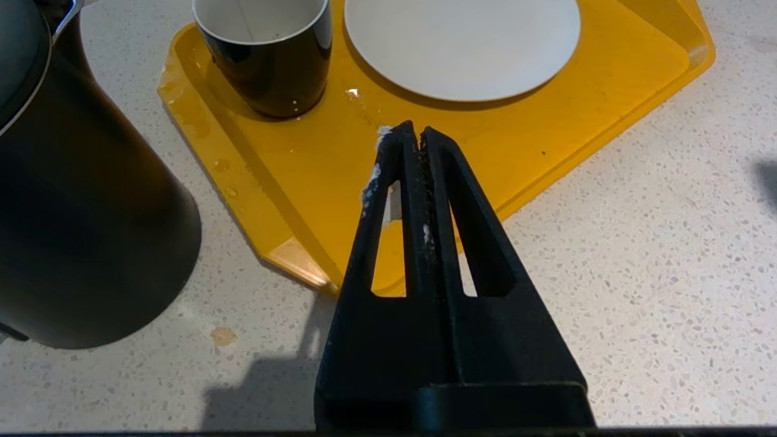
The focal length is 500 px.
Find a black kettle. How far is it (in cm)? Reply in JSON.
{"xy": [38, 224], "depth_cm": 21.9}
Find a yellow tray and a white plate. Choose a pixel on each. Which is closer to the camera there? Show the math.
Yellow tray: at (286, 166), depth ≈ 38.0 cm
White plate: at (461, 16), depth ≈ 45.3 cm
Depths: 38.0 < 45.3
Closer: yellow tray
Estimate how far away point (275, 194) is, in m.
0.354
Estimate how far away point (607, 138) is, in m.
0.379
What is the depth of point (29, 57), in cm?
19.6
